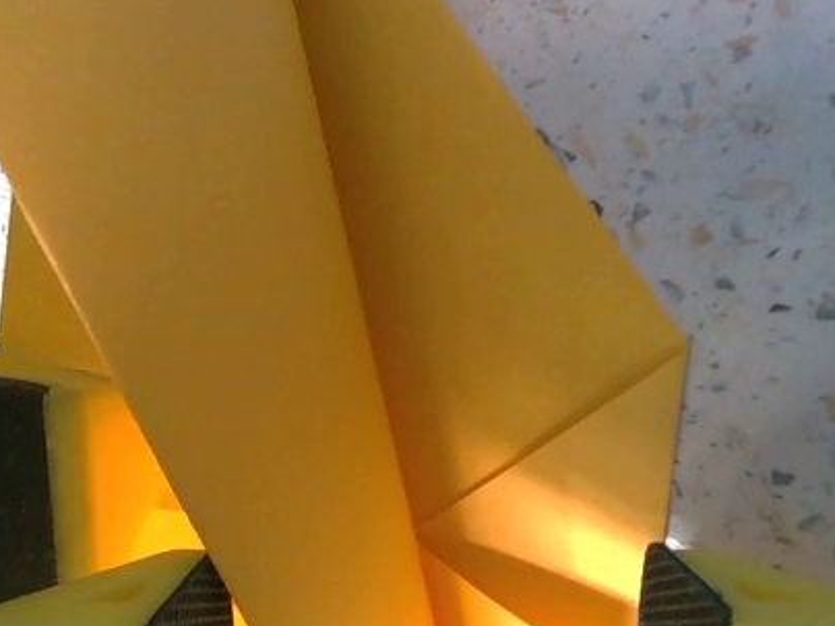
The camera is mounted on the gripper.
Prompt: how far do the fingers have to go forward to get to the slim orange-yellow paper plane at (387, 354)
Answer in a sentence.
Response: I'd say 38 mm.

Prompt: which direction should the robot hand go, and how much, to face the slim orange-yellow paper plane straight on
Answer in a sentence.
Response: Adjust 7 mm to the left and 9 mm up.

